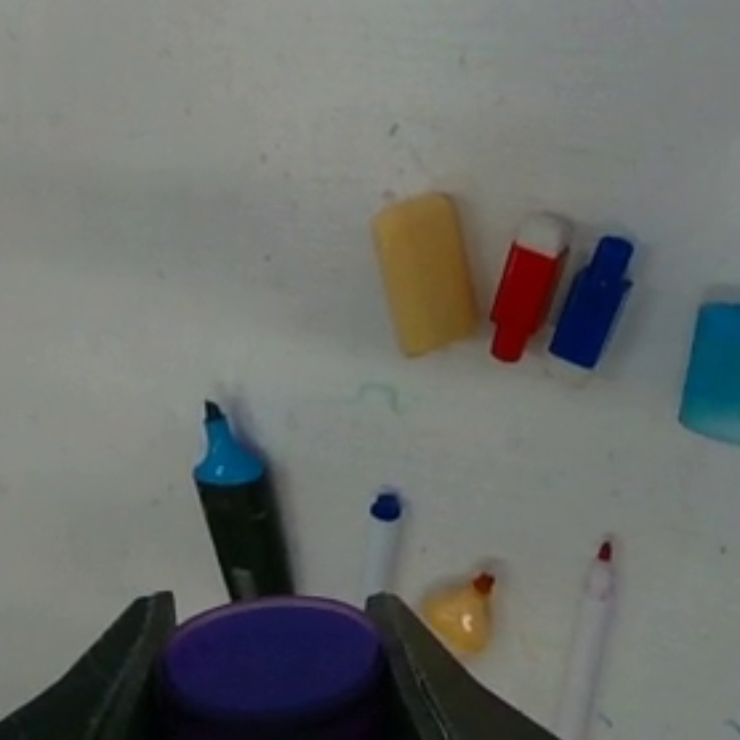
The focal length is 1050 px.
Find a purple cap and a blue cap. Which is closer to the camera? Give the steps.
Purple cap: pixel (270, 682), depth ~ 11.9 cm
Blue cap: pixel (600, 283), depth ~ 26.1 cm
Comparison: 11.9 < 26.1
Closer to the camera: purple cap
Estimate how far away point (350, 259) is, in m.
0.309
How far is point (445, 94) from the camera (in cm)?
27.3
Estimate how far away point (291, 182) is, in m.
0.309
